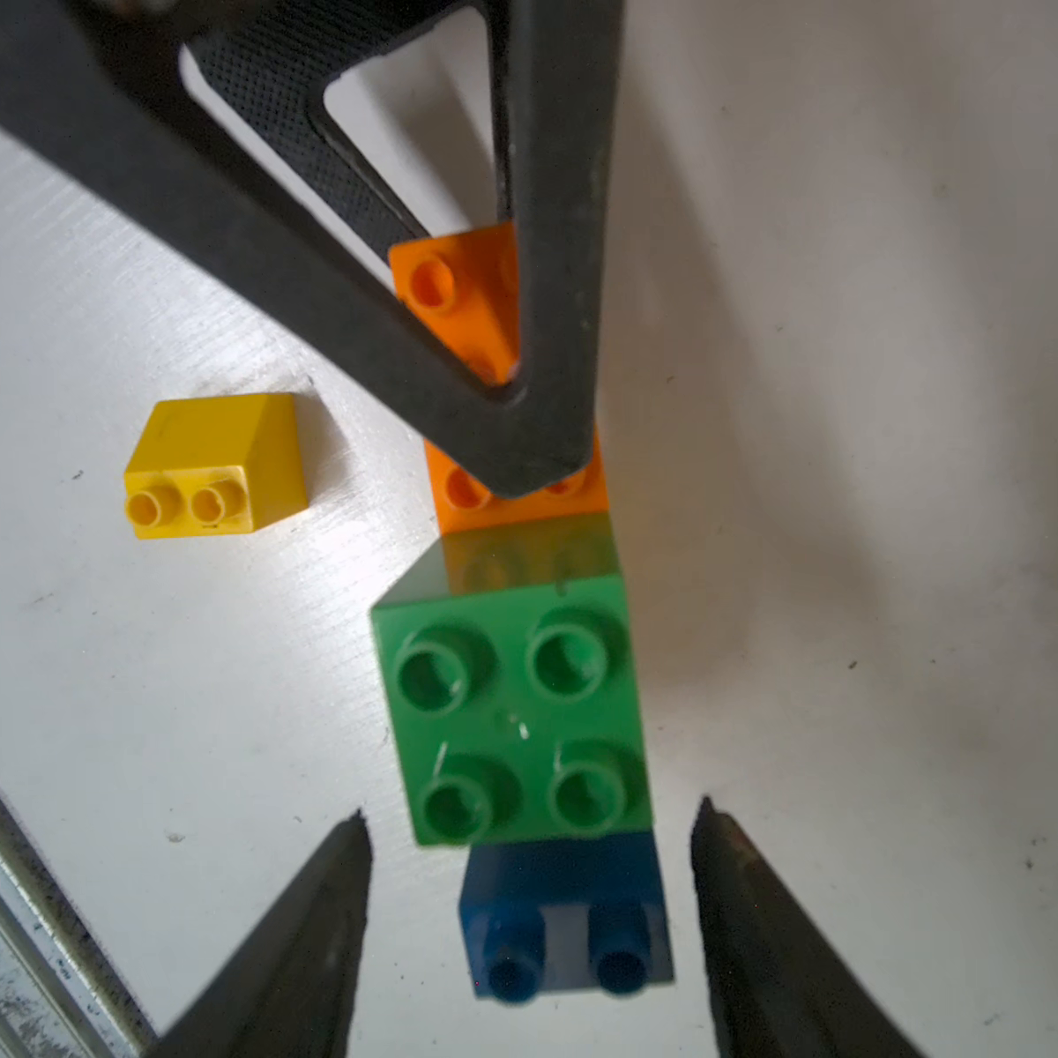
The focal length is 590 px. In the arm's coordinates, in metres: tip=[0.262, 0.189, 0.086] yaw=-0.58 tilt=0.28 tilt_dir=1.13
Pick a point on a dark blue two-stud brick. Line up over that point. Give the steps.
Dark blue two-stud brick: at (564, 915)
Spot straight below the gripper: (520, 859)
Gap right in the picture ≈ 0.007 m
Gap up in the picture ≈ -0.004 m
Picture right, in the arm's axes = (cos(yaw), sin(yaw)) = (cos(-0.58), sin(-0.58)) = (0.836, -0.548)
Picture up, in the arm's axes = (-sin(yaw), cos(yaw)) = (0.548, 0.836)
Move = gap right × picture right + gap up × picture up = 0.007 × (0.836, -0.548) + (-0.004) × (0.548, 0.836) = (0.004, -0.007) m
Goal = tip + move = (0.262, 0.189) + (0.004, -0.007) = (0.266, 0.182) m
Distance to move = √(0.004² + (-0.007)²) = 0.008 m
Already lined up (within 0.02 m)? 0.008 < 0.02, so yes
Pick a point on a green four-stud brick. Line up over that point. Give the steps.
Green four-stud brick: at (514, 715)
Spot straight below the gripper: (520, 859)
Gap right in the picture ≈ 0.000 m
Gap up in the picture ≈ 0.030 m
Picture right, in the arm's axes = (cos(yaw), sin(yaw)) = (cos(-0.58), sin(-0.58)) = (0.836, -0.548)
Picture up, in the arm's axes = (-sin(yaw), cos(yaw)) = (0.548, 0.836)
Move = gap right × picture right + gap up × picture up = 0.000 × (0.836, -0.548) + 0.030 × (0.548, 0.836) = (0.016, 0.025) m
Goal = tip + move = (0.262, 0.189) + (0.016, 0.025) = (0.278, 0.214) m
Distance to move = √(0.016² + 0.025²) = 0.030 m
Already lined up (within 0.02 m)? 0.030 ≥ 0.02, so no
